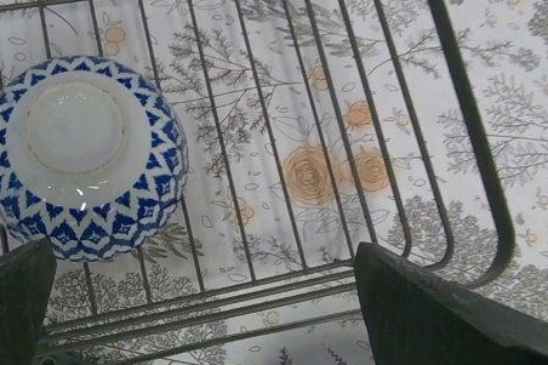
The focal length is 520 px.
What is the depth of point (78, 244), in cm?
26.2
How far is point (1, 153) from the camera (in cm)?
24.8
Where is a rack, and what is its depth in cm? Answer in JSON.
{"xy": [270, 44], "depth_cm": 35.2}
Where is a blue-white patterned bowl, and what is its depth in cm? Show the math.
Location: (85, 143)
Edges: (84, 56), (84, 261)
Apparent span = 261 - 56 = 205 px
Actual span ≈ 10.4 cm
Depth = focal length * actual span / apparent span = 520 * 10.4 / 205 = 26.4 cm
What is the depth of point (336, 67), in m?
0.354
